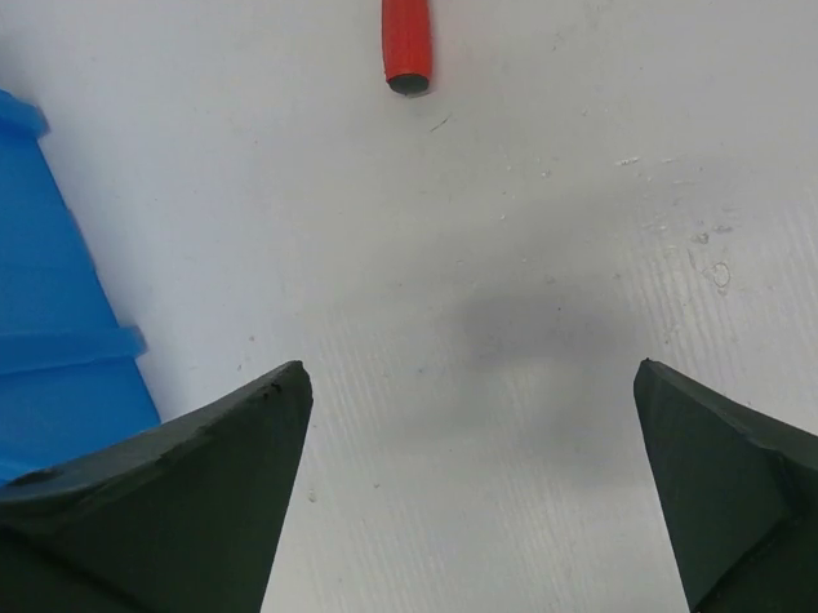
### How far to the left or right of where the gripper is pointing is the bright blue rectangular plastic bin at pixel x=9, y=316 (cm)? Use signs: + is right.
-20.3

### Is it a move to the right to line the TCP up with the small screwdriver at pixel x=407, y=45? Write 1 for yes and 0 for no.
0

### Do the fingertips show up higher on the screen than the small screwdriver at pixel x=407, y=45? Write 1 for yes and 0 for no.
0

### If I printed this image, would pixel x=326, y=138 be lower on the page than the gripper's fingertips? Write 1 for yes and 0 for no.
0

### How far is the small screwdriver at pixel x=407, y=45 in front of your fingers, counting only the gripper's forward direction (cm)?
16.8

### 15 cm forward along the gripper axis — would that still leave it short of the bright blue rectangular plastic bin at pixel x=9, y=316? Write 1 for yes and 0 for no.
0

